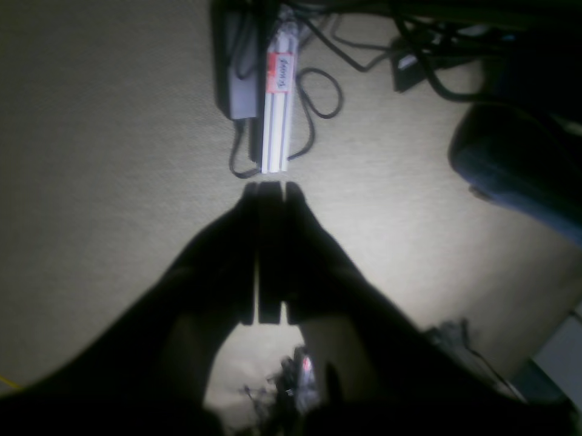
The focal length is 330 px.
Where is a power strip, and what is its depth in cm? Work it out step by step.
Location: (276, 115)
Endpoints: (273, 173), (284, 23)
Size in the image = √((284 - 273)² + (173 - 23)²) = 150 px
Physical size ≈ 30.4 cm
Depth = focal length · physical size / size in the image = 330 · 30.4 / 150 = 66.9 cm
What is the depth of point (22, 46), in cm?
54.6
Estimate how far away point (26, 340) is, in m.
0.872
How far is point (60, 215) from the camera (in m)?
0.721
